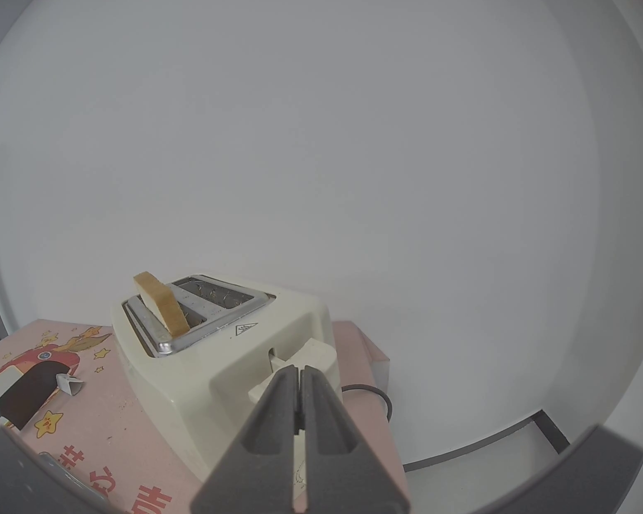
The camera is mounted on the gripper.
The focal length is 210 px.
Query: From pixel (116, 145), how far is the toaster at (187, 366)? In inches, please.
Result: About 19.5 in.
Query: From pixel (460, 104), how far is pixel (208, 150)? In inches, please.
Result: About 17.6 in.
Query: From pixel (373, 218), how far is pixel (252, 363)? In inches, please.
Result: About 11.8 in.
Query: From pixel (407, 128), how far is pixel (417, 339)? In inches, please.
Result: About 15.0 in.
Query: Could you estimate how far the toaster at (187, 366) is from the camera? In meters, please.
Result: 0.078 m, roughly.
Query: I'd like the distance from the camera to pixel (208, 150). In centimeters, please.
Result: I'd estimate 30.8 cm.
